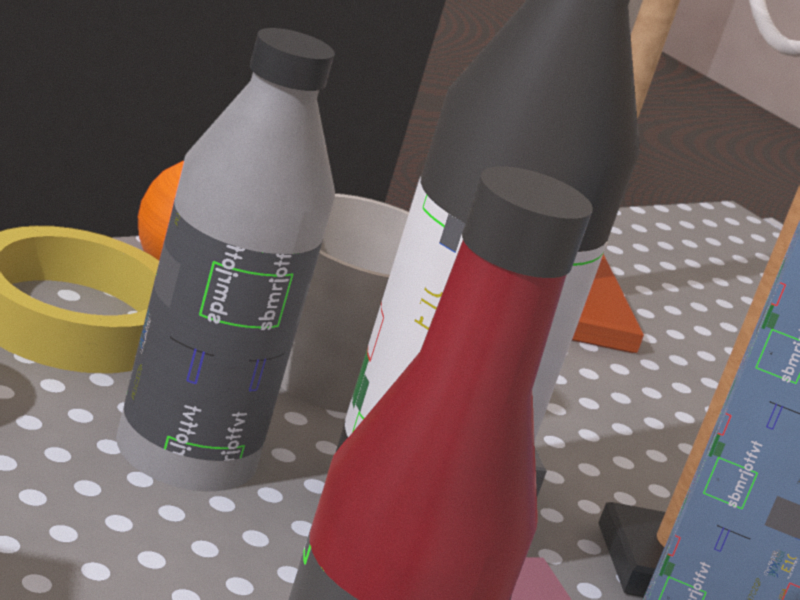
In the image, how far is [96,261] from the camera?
83.6cm

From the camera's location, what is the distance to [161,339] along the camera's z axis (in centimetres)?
68.8

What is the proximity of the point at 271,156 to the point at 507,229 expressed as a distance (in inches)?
9.25

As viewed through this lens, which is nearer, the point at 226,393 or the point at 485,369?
the point at 485,369

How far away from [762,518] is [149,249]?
361 millimetres

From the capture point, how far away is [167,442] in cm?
69.9

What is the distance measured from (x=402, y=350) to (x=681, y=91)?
340.0 centimetres

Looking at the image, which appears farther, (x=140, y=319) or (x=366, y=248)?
(x=366, y=248)

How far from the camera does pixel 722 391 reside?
0.71 meters

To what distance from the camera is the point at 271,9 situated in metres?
1.35

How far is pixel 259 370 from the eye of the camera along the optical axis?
0.69m

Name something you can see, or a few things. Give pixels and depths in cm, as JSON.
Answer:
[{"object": "bottle", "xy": [455, 419], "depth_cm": 45.3}]

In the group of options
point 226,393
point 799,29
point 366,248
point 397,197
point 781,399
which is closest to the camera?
point 781,399

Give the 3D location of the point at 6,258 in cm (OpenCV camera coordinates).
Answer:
(-18.3, -1.9, 80.8)

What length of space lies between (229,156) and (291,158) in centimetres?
2.3

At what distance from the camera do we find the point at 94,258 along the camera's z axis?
83.6cm

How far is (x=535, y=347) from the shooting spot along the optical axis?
452mm

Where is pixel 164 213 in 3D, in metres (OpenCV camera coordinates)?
(-0.114, -0.042, 0.839)
